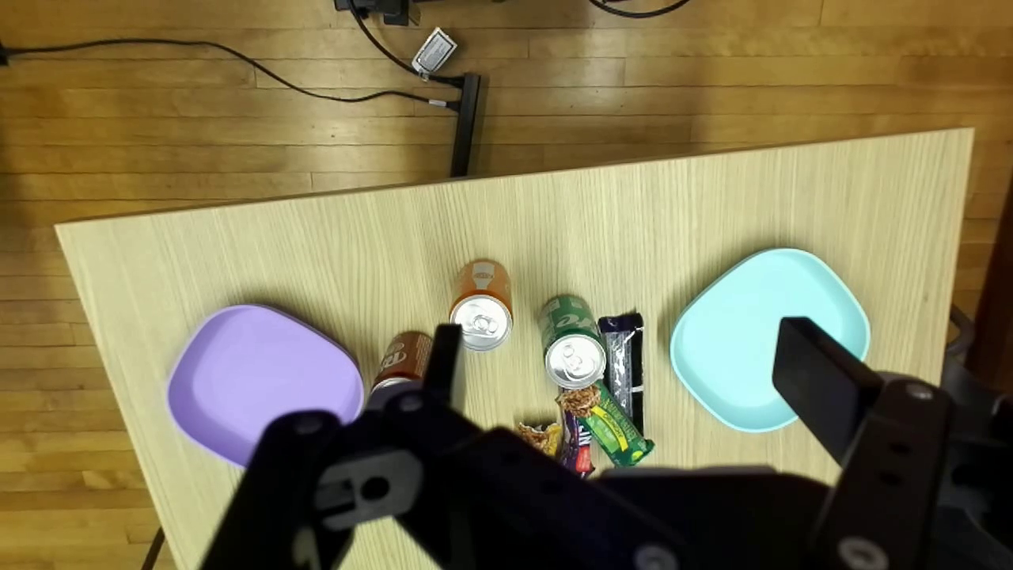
[INFO] the orange can at x=479, y=311 span across: 0.050m
[INFO] depth reading for the orange can at x=479, y=311: 0.501m
[INFO] the purple plastic plate at x=262, y=369 or the green Sprite can at x=571, y=339 in front: the green Sprite can
[INFO] the green Sprite can at x=571, y=339 real width: 0.051m
